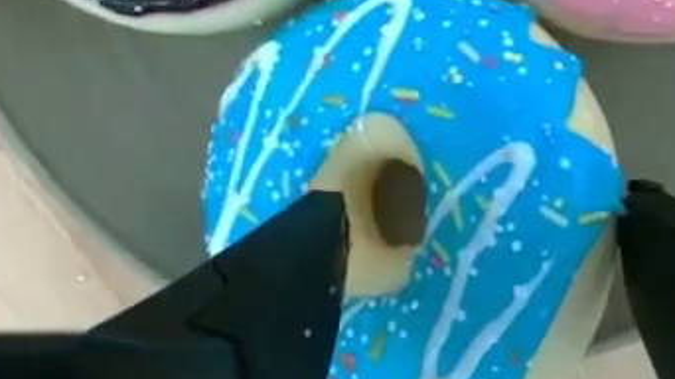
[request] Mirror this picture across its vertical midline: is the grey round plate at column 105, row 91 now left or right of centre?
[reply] right
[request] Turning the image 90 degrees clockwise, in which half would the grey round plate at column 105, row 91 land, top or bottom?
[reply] top
